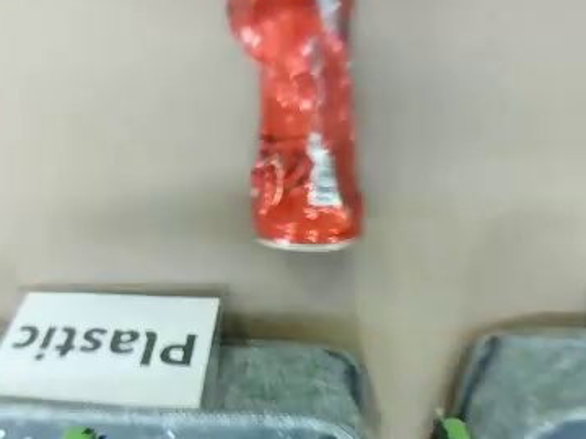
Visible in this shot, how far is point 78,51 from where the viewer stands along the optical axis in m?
0.281

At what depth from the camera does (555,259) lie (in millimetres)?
312

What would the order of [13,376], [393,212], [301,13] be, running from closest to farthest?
[301,13], [13,376], [393,212]

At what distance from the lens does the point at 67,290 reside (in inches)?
12.45

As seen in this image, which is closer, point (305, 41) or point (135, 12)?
point (305, 41)

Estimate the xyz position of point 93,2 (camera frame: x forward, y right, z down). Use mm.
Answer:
(275, -98, -112)

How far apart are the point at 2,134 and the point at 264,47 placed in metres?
0.152

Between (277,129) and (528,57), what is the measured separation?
13.7 centimetres

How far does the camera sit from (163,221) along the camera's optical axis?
30.6cm

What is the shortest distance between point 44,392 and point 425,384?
21.1 centimetres

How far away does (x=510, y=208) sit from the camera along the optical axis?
11.97 inches

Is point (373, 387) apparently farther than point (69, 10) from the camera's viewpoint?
Yes

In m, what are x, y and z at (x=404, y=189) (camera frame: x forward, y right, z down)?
(0.302, 0.057, -0.016)

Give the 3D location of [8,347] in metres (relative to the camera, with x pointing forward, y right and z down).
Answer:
(0.280, -0.148, 0.065)

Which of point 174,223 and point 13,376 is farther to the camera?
point 174,223

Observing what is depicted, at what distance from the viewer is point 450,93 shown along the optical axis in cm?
28.8

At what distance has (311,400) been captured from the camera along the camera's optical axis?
0.256 meters

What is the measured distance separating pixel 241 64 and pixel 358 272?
0.406 ft

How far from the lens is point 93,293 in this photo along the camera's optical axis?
0.316 meters

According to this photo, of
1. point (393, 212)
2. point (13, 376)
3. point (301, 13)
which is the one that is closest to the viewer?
point (301, 13)

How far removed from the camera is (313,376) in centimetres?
27.9

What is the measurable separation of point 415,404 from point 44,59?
11.21 inches
